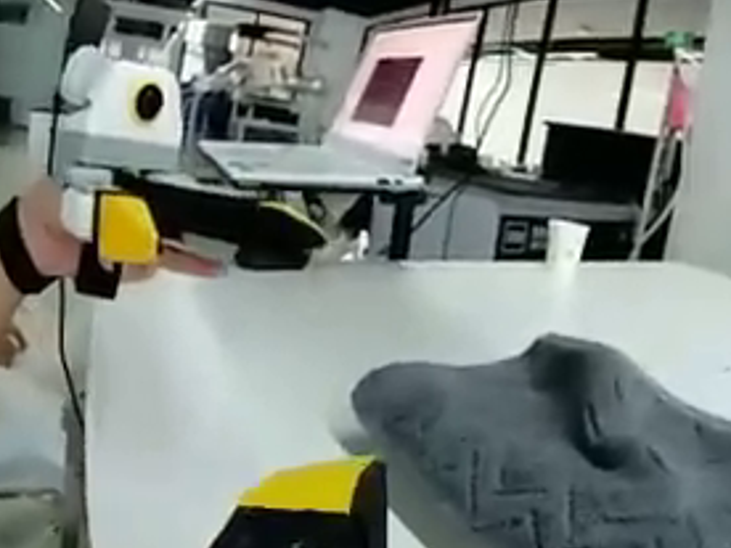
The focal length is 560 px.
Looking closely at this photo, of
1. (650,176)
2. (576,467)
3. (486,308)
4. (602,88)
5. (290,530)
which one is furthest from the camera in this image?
(602,88)

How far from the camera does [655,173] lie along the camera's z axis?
2443 millimetres

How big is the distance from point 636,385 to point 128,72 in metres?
0.362

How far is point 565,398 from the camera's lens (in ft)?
0.976

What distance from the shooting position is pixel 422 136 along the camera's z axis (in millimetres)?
712

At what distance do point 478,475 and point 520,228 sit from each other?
214.4cm

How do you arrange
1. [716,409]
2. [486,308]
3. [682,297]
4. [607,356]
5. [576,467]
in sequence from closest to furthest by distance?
[576,467], [607,356], [716,409], [486,308], [682,297]

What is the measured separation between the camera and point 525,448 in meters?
0.251

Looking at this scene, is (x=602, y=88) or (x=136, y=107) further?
(x=602, y=88)

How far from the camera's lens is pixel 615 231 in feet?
8.302

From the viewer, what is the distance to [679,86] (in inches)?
93.93

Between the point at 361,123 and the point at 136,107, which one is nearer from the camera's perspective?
the point at 136,107

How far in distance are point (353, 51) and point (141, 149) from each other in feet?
15.866

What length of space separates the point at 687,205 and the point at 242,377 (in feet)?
8.738

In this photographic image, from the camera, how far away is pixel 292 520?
0.093 meters

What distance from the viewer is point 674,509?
0.182 meters

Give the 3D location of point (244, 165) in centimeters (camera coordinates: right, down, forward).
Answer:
(-15.8, -12.9, 69.1)

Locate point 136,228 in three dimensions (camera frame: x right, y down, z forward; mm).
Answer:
(-107, -17, 242)

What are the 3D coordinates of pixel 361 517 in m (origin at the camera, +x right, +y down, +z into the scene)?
(-0.004, 0.044, 0.097)

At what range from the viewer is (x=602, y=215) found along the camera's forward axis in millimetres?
2417

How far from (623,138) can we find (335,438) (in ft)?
9.868

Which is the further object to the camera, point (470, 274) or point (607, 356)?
point (470, 274)

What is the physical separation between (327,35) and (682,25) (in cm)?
313.5
